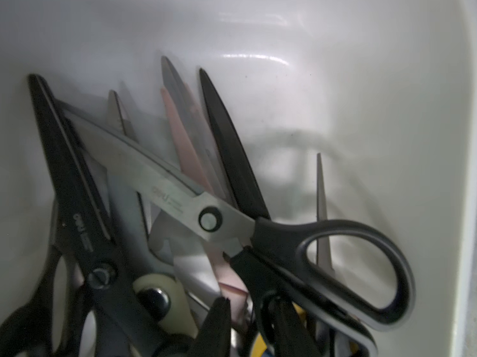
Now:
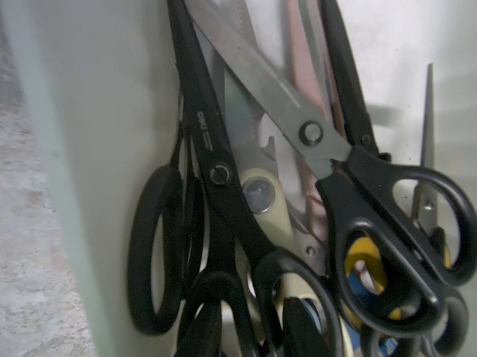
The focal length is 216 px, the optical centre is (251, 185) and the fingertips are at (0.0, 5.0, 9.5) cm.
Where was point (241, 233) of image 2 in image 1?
[132, 334]
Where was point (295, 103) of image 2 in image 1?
[190, 193]
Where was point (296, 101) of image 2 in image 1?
[190, 190]
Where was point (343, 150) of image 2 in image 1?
[247, 226]
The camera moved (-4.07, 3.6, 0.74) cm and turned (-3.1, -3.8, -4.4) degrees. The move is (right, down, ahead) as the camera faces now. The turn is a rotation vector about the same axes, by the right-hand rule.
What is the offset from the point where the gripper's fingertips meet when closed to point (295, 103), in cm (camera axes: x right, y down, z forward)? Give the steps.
Same point in image 1: (190, 193)
Lens distortion: small
With the camera's turn undone = (190, 193) rotated by (3.1, 3.8, 4.4) degrees = (205, 177)
Shift in x = 205 - 295 = -90 px
Pixels from centre = 205 - 251 = -46 px
Depth = (focal length × move right - pixels from centre × move ahead) / shift = (216 × (-4.07) - (-46) × 0.74) / (-90) = (-879.12 - (-34.04)) / (-90) = -845.08 / (-90) = 9.4 cm
Right of the camera ≈ 1.9 cm
Down from the camera ≈ -3.3 cm
From the fingertips = (right, down, depth) - fingertips = (1.9, -3.3, 9.4) - (0.0, 5.0, 9.5) = (1.9, -8.3, -0.1) cm
Between the fingers? no
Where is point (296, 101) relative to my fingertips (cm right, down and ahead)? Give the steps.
Same point in image 1: (190, 190)
Lens distortion: small
With the camera's turn undone = (190, 190) rotated by (3.1, 3.8, 4.4) degrees = (205, 174)
Shift in x = 205 - 296 = -91 px
Pixels from centre = 205 - 251 = -46 px
Depth = (focal length × move right - pixels from centre × move ahead) / shift = (216 × (-4.07) - (-46) × 0.74) / (-91) = (-879.12 - (-34.04)) / (-91) = -845.08 / (-91) = 9.3 cm
Right of the camera ≈ 1.9 cm
Down from the camera ≈ -3.4 cm
From the fingertips = (right, down, depth) - fingertips = (1.9, -3.4, 9.3) - (0.0, 5.0, 9.5) = (1.9, -8.4, -0.2) cm
Between the fingers? no
